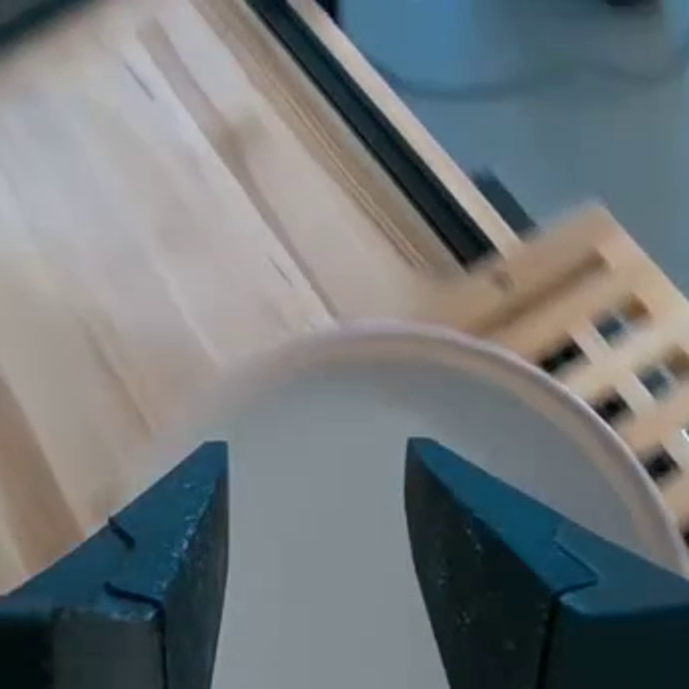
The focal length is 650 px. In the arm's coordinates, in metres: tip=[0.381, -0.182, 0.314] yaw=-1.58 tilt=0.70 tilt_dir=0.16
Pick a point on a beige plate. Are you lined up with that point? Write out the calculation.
Beige plate: pixel (329, 653)
Spot straight below the gripper: (341, 527)
Error right in the image ≈ -0.006 m
Error up in the image ≈ -0.042 m
Image right, in the arm's axes = (cos(yaw), sin(yaw)) = (cos(-1.58), sin(-1.58)) = (-0.009, -1.000)
Image up, in the arm's axes = (-sin(yaw), cos(yaw)) = (1.000, -0.009)
Move = error right × image right + error up × image up = -0.006 × (-0.009, -1.000) + (-0.042) × (1.000, -0.009) = (-0.042, 0.006) m
Target = tip + move = (0.381, -0.182) + (-0.042, 0.006) = (0.339, -0.176) m
Length of the move = √((-0.042)² + 0.006²) = 0.042 m
Lined up (within 0.02 m)? 0.042 ≥ 0.02, so no
